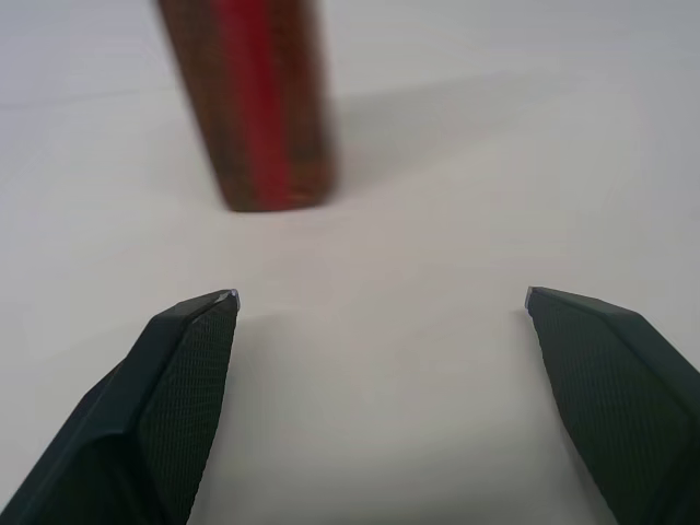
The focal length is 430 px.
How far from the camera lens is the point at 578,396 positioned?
79 mm

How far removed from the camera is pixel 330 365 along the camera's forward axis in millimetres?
108

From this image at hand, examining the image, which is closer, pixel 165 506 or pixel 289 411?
pixel 165 506

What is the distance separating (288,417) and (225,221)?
0.080m

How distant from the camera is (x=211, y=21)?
4.45 inches

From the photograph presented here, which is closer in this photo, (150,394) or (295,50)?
(150,394)

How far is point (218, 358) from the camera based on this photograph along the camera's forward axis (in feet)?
0.282

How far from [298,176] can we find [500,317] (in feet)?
0.270

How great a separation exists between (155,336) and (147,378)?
0.034 ft

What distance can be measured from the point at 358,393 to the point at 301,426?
0.015 meters

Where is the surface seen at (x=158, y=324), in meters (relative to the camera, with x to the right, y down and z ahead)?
(-0.033, 0.010, 0.074)

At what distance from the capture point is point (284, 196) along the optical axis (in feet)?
0.508

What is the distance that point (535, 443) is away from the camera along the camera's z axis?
9.1 centimetres

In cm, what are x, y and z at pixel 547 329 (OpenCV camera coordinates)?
(4.2, 1.4, 9.2)

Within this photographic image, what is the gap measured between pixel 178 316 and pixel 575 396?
7.5 cm

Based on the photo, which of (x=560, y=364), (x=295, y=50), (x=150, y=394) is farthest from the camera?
(x=295, y=50)

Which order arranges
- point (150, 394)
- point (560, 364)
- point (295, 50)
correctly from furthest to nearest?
point (295, 50)
point (560, 364)
point (150, 394)

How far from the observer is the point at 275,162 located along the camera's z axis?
14.4 centimetres

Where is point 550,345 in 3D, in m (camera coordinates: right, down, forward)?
(0.042, 0.017, 0.090)

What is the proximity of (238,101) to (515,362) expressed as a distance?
107mm

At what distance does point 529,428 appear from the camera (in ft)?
0.308

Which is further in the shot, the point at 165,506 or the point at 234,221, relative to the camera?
the point at 234,221

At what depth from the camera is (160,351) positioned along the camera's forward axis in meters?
0.067
